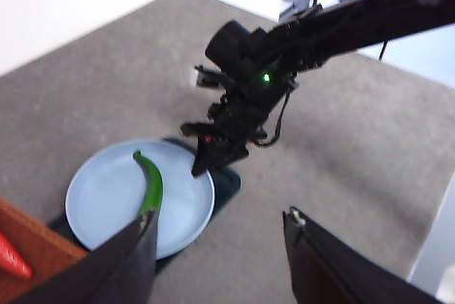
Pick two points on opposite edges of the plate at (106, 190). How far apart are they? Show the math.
Real size ≈ 20.9 cm
Opposite edges: (69, 186), (212, 206)
Size in pixels = √((212 − 69)² + (206 − 186)²) = 144 px
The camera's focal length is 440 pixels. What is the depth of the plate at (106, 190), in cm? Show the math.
Distance = focal length × real size ÷ size in pixels = 440 × 20.9 ÷ 144 = 63.9 cm
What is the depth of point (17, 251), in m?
0.544
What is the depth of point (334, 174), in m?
0.713
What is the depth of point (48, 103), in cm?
80.3
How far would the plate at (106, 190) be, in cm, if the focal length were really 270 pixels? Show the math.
Distance = focal length × real size ÷ size in pixels = 270 × 20.9 ÷ 144 = 39.2 cm
